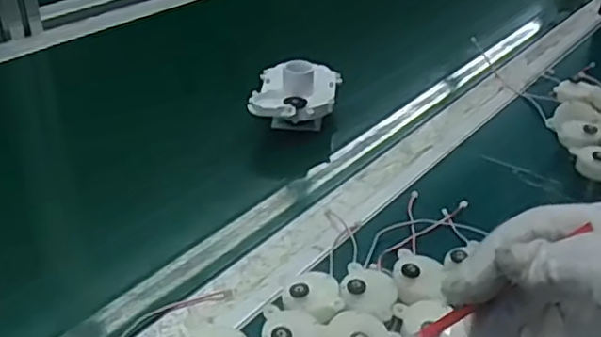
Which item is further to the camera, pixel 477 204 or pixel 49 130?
pixel 49 130

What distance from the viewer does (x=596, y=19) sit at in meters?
0.783

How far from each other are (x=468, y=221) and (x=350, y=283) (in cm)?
13.4

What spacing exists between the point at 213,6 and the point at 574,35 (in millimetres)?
559

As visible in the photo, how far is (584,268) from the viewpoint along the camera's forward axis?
0.225m

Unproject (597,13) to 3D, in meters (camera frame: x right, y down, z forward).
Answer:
(0.368, -0.192, 0.789)

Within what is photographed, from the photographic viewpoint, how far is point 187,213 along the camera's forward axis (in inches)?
39.45

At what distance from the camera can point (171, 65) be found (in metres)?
1.029

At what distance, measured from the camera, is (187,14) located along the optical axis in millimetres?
1029

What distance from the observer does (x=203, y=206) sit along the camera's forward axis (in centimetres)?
102.2

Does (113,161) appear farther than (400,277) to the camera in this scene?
Yes

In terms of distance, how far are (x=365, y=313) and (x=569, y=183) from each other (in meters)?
0.235

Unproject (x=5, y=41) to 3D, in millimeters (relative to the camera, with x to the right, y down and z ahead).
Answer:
(-326, -140, 704)

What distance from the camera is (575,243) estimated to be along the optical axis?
0.235m

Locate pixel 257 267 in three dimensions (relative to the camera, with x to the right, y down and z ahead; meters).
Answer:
(-0.027, 0.063, 0.406)

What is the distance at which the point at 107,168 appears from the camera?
97.1 cm

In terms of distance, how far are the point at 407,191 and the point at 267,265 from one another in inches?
5.14

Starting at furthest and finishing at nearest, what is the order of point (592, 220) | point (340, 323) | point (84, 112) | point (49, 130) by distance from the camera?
point (84, 112)
point (49, 130)
point (340, 323)
point (592, 220)

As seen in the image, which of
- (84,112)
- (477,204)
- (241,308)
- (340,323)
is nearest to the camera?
(340,323)

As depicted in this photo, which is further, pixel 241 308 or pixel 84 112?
pixel 84 112

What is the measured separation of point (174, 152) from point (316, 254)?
64.4 centimetres

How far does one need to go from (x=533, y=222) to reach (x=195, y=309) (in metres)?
0.206

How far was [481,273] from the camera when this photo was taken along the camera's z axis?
247 mm
